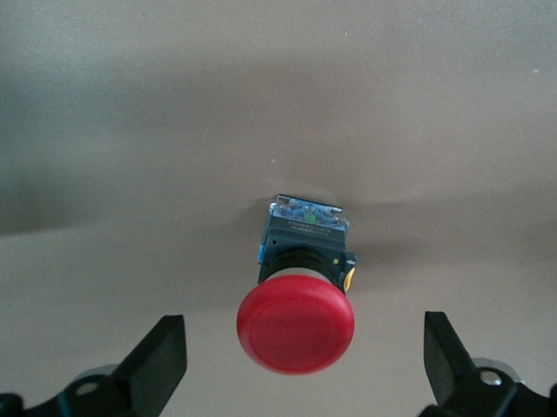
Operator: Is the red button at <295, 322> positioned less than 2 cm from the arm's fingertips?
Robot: No.
